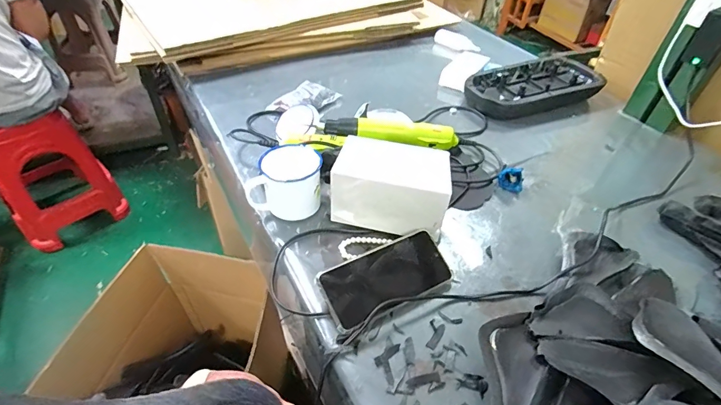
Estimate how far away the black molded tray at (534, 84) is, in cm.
83.4
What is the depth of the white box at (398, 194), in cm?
56.1
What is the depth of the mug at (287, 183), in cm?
57.5
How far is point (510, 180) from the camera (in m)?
0.620
